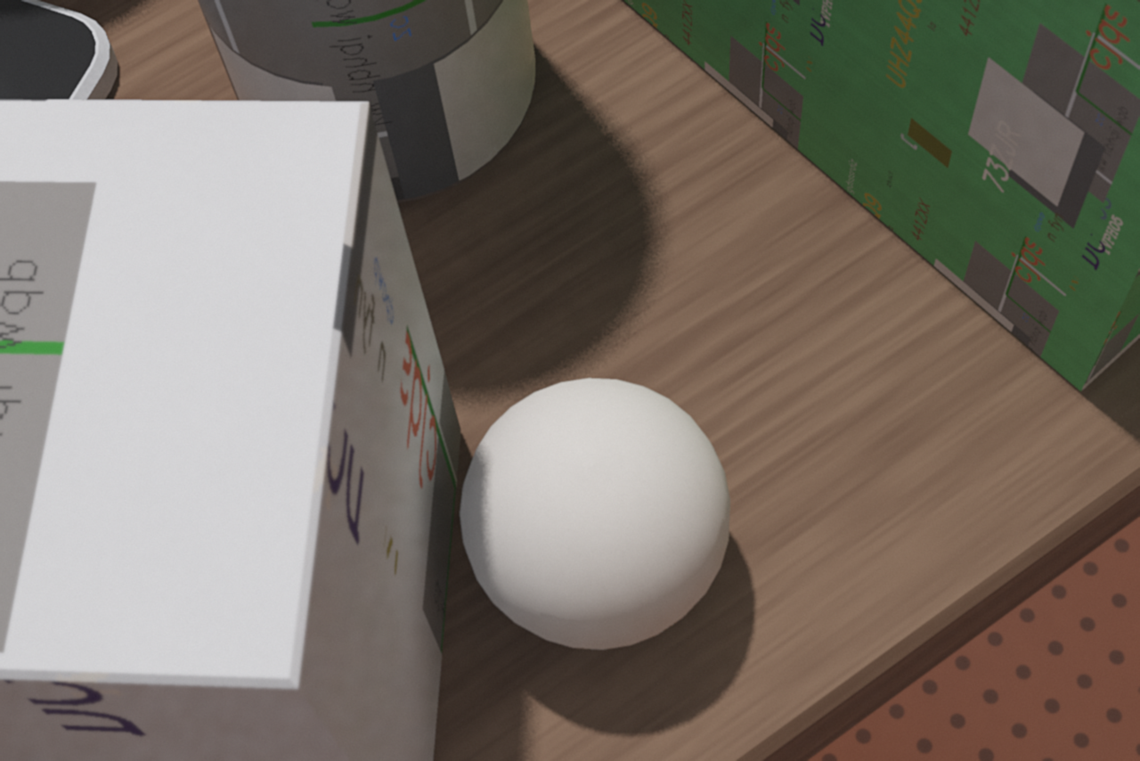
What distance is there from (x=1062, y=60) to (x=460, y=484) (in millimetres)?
115

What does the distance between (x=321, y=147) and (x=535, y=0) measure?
0.441 ft

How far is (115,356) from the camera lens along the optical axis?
0.188 m

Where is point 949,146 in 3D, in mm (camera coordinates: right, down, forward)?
(58, -36, 264)

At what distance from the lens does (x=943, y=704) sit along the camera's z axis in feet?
3.290

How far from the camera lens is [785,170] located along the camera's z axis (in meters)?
0.304

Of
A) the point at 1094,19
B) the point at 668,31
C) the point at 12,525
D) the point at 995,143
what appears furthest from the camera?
the point at 668,31

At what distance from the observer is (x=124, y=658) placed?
6.81 inches

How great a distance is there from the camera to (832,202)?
0.300 meters

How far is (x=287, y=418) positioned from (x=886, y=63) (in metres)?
0.122

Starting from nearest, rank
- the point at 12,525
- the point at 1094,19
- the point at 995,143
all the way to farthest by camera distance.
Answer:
the point at 12,525
the point at 1094,19
the point at 995,143

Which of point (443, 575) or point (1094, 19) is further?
point (443, 575)

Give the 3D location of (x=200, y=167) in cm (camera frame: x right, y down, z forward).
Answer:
(-4.2, -2.4, 19.8)

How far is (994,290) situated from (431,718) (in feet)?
0.371

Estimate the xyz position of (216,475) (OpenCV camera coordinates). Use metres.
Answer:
(-0.037, 0.010, 0.181)

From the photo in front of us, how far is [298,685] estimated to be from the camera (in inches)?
6.77

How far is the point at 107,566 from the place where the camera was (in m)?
0.178

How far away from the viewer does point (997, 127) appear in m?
0.250

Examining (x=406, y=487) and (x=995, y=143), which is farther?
(x=995, y=143)

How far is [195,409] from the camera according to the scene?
0.185 meters

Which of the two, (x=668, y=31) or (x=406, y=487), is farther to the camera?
(x=668, y=31)

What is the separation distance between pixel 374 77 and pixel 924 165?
87 millimetres

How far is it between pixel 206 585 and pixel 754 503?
121mm
